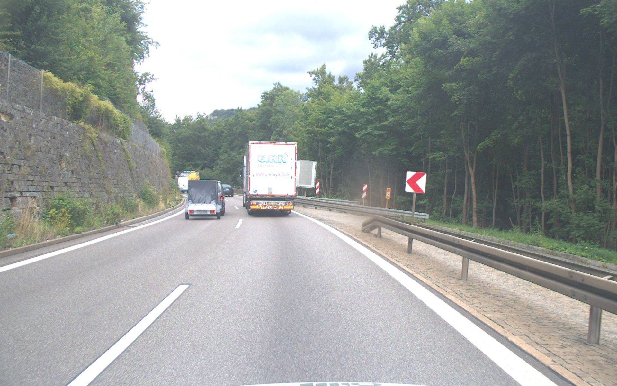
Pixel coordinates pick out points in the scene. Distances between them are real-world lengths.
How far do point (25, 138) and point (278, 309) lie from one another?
501 inches

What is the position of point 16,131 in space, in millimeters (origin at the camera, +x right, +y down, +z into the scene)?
(-8762, -1642, 15283)

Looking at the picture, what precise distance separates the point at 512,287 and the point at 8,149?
13490 millimetres

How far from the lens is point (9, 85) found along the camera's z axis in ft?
53.5

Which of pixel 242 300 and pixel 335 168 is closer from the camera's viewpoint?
pixel 242 300

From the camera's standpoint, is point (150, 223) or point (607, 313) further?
point (150, 223)

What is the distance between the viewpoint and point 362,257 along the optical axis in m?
12.0

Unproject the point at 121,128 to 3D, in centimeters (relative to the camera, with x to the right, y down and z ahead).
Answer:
(-1047, -317, 2824)

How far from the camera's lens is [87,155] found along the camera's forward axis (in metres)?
21.1

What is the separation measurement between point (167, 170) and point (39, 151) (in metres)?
35.2

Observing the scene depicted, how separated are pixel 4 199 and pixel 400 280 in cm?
1090

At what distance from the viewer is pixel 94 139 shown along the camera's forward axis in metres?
22.5

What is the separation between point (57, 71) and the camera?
21.3 meters

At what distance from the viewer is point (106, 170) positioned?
2335 centimetres

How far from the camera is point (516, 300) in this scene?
305 inches

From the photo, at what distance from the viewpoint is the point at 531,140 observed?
27552 millimetres

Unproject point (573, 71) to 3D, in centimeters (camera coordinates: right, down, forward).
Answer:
(1233, -533, 2462)

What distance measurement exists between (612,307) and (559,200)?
19804 millimetres

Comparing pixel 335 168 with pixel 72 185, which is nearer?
pixel 72 185

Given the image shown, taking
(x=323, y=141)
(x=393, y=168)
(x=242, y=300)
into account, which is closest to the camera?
(x=242, y=300)

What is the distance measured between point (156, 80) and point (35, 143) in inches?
2546

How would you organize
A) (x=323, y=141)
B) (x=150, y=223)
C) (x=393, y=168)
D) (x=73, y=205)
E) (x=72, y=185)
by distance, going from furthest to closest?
(x=323, y=141) → (x=393, y=168) → (x=150, y=223) → (x=72, y=185) → (x=73, y=205)

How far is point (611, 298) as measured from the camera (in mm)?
5065
